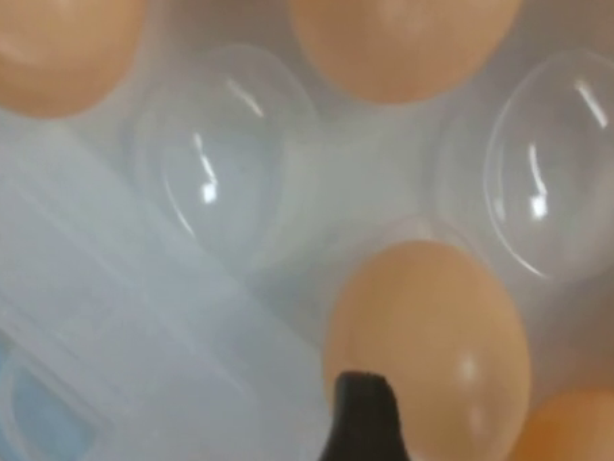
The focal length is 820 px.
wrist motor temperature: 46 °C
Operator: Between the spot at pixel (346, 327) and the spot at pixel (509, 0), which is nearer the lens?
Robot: the spot at pixel (509, 0)
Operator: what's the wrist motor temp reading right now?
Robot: The wrist motor temperature reads 46 °C.
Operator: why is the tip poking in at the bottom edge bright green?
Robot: It isn't green, that tip is black.
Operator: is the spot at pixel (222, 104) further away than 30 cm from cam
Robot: no
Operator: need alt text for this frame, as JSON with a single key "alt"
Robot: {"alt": "Blurry close-up of orange-brown egg shapes and clear plastic domes, with a dark tip at the bottom edge"}
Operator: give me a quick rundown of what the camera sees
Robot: It's a close, blurry view of several orange-brown, egg-like objects among clear, rounded plastic shapes. A whitish band runs diagonally across the lower left, with a blue patch in the corner. A dark tip, probably the gripper's, pokes in at the bottom edge.
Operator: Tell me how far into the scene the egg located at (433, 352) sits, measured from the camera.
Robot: 16.1 cm
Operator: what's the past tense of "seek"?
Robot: sought
